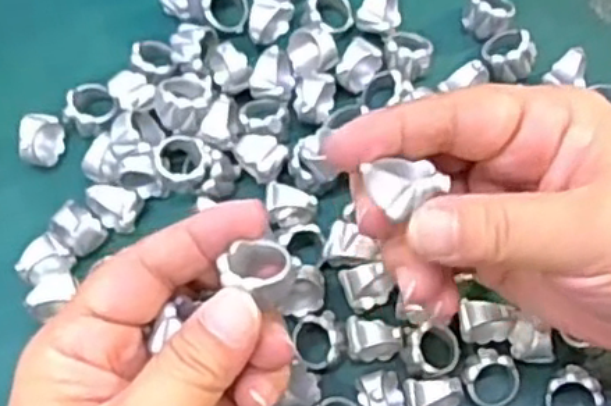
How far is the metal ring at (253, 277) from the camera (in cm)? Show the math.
Endpoints: (217, 271), (296, 271)
True span ≈ 2.3 cm
Apparent span = 296 - 217 = 79 px
Focal length ≈ 850 px
Depth = focal length × true span / apparent span = 850 × 2.3 / 79 = 24.7 cm
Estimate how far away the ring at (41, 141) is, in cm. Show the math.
Endpoints: (41, 113), (41, 169)
True span ≈ 2.4 cm
Apparent span = 169 - 113 = 56 px
Depth = focal length × true span / apparent span = 850 × 2.4 / 56 = 36.4 cm
